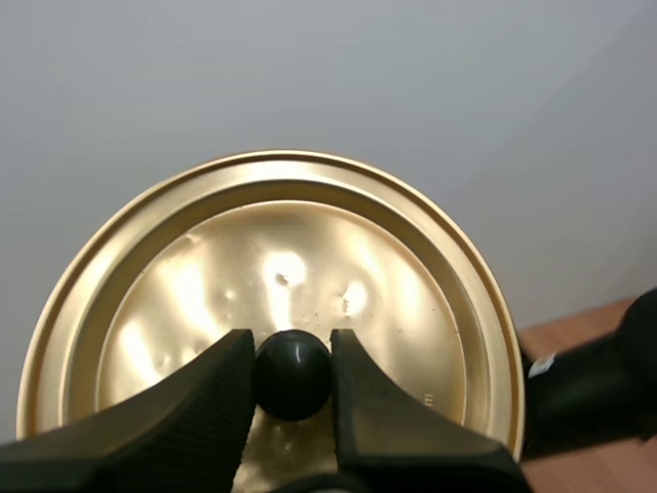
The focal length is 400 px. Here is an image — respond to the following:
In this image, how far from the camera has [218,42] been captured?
326 millimetres

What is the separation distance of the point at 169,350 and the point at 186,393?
6.7 cm

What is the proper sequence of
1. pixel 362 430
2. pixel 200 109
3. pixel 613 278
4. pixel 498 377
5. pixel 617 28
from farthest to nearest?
pixel 613 278 → pixel 617 28 → pixel 200 109 → pixel 498 377 → pixel 362 430

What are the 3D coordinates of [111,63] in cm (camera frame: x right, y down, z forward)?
(-17.9, -14.5, 31.4)

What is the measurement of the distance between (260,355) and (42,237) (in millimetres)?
356

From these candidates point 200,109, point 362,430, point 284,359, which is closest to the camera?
point 362,430

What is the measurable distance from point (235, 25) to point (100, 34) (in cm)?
10.2

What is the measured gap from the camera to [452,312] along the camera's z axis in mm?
157

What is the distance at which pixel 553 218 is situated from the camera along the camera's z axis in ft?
1.721

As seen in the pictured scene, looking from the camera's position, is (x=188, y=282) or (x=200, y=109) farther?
(x=200, y=109)

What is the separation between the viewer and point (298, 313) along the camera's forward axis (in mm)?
148

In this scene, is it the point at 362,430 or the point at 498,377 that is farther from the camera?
the point at 498,377

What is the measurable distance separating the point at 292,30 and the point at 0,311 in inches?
15.74

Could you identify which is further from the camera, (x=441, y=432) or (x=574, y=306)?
(x=574, y=306)

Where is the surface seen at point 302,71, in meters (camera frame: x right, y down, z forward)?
(-0.030, -0.155, 0.355)

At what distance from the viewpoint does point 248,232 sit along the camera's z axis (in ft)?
0.514

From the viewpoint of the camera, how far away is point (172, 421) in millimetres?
69

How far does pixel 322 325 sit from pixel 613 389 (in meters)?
0.178

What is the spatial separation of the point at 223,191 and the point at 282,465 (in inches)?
3.93

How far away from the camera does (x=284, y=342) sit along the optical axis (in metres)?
0.126

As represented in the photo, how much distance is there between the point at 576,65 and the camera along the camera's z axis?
416 mm

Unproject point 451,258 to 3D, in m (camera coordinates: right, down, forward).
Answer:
(0.044, 0.005, 0.154)

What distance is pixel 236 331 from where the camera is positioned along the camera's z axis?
0.121 metres
